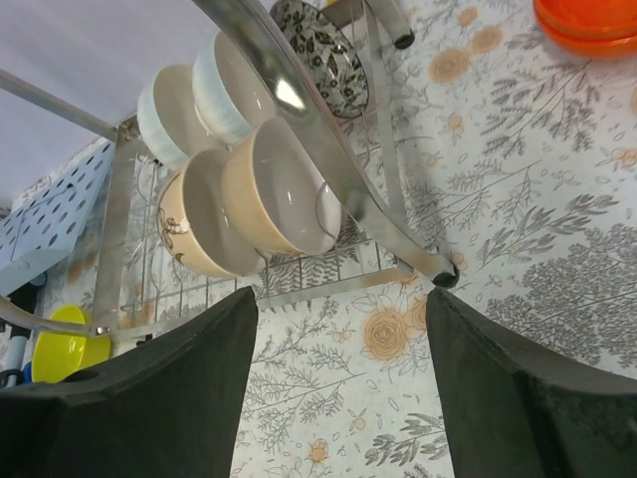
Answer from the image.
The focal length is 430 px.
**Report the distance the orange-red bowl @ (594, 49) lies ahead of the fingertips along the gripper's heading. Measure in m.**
0.217 m.

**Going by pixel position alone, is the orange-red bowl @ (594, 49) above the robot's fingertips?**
Yes.

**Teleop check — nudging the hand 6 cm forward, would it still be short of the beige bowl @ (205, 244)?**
Yes.

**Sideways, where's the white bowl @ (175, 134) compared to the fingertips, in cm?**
Left by 15.4 cm.

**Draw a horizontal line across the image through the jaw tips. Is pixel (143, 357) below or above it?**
Below.

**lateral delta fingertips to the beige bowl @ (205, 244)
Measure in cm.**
Left by 10.7 cm.

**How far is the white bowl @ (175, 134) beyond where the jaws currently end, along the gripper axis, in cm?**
25.1 cm.

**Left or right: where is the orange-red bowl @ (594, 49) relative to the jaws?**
Right.

